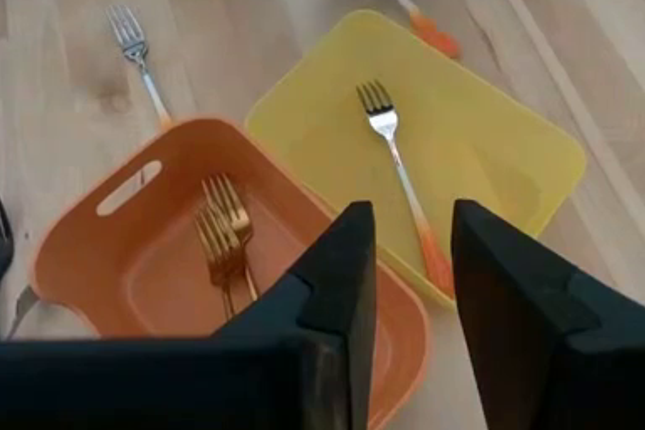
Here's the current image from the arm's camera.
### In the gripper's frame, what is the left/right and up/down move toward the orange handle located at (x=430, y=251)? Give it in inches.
Right 1.6 in; down 5.4 in

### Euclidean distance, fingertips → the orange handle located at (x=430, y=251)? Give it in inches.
Roughly 10.4 in

